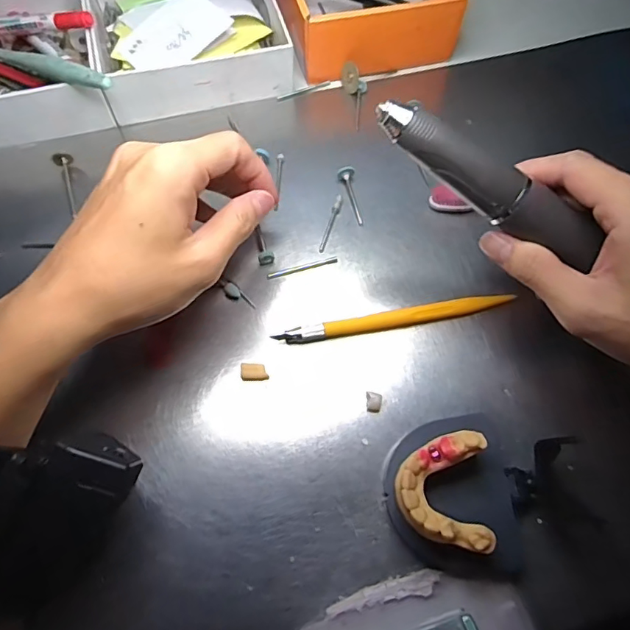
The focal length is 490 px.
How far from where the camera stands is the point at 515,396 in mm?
270

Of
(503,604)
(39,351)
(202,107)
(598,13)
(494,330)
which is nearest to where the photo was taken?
(39,351)

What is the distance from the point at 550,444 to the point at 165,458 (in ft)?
0.633

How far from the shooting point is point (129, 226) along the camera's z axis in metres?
0.198

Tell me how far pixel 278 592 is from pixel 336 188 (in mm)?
235

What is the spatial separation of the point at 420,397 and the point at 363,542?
0.261 ft

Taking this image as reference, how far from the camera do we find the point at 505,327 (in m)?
0.283

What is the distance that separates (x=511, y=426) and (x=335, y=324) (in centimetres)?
10.9

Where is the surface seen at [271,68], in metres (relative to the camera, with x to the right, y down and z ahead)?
(-0.030, -0.173, 0.343)

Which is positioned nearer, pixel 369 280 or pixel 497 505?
pixel 497 505

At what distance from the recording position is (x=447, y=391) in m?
0.270

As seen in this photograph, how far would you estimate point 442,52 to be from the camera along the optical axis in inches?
14.70

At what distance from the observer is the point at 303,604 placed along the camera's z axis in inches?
9.00

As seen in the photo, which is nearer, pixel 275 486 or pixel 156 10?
pixel 275 486

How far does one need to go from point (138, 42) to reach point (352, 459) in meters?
0.322

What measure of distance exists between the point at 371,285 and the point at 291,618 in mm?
178

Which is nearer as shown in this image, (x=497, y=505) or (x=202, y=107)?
(x=497, y=505)

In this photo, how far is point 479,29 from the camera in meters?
0.458

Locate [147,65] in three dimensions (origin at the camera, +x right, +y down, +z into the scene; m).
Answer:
(-0.118, -0.175, 0.345)

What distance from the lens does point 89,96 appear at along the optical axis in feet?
1.068

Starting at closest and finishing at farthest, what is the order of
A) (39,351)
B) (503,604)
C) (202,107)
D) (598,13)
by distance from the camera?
1. (39,351)
2. (503,604)
3. (202,107)
4. (598,13)

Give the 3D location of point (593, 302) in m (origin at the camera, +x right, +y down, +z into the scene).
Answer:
(0.122, -0.005, 0.216)

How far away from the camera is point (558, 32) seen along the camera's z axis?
0.444 m
